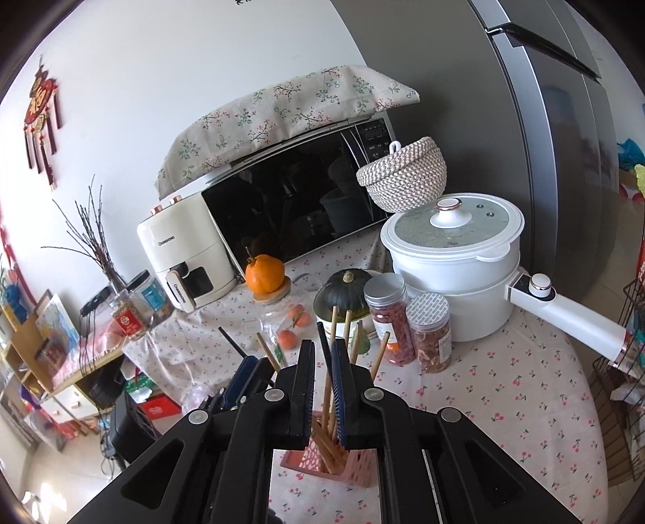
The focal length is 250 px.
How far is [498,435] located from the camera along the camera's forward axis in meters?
0.21

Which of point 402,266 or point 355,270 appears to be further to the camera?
point 355,270

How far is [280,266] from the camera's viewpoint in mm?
463

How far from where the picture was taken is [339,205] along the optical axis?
553 millimetres

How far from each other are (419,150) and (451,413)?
38.8 cm

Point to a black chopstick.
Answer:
[325, 351]

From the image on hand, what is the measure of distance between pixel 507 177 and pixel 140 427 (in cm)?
68.3

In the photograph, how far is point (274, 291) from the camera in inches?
18.53

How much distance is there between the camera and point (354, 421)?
0.219 ft

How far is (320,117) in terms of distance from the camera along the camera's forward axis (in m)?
0.42

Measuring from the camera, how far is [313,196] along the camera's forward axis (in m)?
0.53

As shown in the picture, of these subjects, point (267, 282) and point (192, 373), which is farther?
point (192, 373)

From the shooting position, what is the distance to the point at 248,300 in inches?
25.23

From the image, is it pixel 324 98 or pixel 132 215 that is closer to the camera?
pixel 324 98

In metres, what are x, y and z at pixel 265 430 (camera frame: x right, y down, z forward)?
(-0.017, 0.041, 0.060)

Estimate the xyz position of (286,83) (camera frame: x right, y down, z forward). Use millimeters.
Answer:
(-77, -410, 381)

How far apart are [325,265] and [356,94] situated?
42.5cm

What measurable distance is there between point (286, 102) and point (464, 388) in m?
0.59
